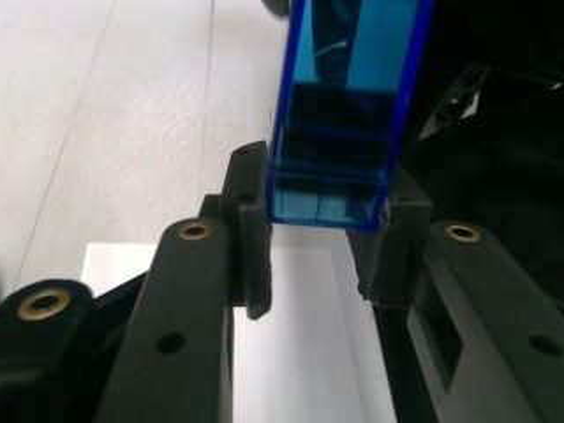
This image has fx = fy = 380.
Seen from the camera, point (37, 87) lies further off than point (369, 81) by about 0.195 m.
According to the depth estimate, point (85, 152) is 0.253 m from the camera.
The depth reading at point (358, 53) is 0.078 m.
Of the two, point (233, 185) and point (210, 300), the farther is point (233, 185).
